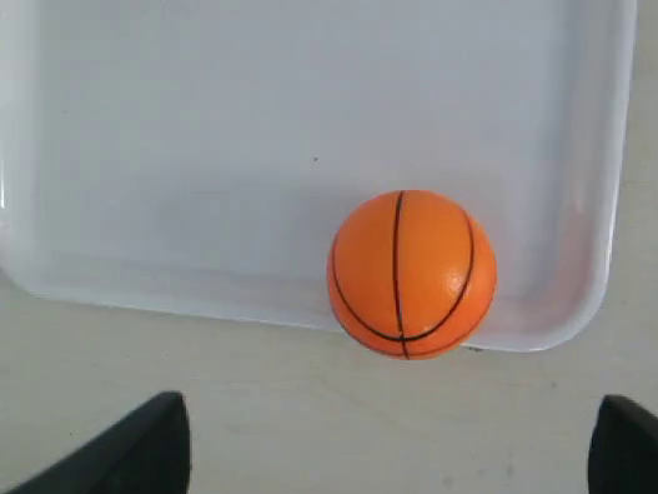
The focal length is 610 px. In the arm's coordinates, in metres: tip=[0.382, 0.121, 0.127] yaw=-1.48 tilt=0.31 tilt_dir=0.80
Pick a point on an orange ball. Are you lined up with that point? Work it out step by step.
Orange ball: at (412, 265)
Where the gripper would land: (443, 344)
Offset right in the image ~ -0.011 m
Offset up in the image ~ 0.026 m
Image right, in the arm's axes = (cos(yaw), sin(yaw)) = (cos(-1.48), sin(-1.48)) = (0.091, -0.996)
Image up, in the arm's axes = (-sin(yaw), cos(yaw)) = (0.996, 0.091)
Move = offset right * image right + offset up * image up = -0.011 * (0.091, -0.996) + 0.026 * (0.996, 0.091) = (0.025, 0.013) m
New position = tip + move = (0.382, 0.121) + (0.025, 0.013) = (0.407, 0.134) m
Distance to move = sqrt(0.025**2 + 0.013**2) = 0.028 m
Lined up (within 0.02 m)? 0.028 >= 0.02, so no
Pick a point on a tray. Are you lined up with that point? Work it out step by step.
Tray: at (192, 143)
Where the gripper would land: (443, 344)
Offset right in the image ~ -0.117 m
Offset up in the image ~ 0.068 m
Image right, in the arm's axes = (cos(yaw), sin(yaw)) = (cos(-1.48), sin(-1.48)) = (0.091, -0.996)
Image up, in the arm's axes = (-sin(yaw), cos(yaw)) = (0.996, 0.091)
Move = offset right * image right + offset up * image up = -0.117 * (0.091, -0.996) + 0.068 * (0.996, 0.091) = (0.057, 0.123) m
New position = tip + move = (0.382, 0.121) + (0.057, 0.123) = (0.439, 0.244) m
Distance to move = sqrt(0.057**2 + 0.123**2) = 0.136 m
Lined up (within 0.02 m)? 0.136 >= 0.02, so no
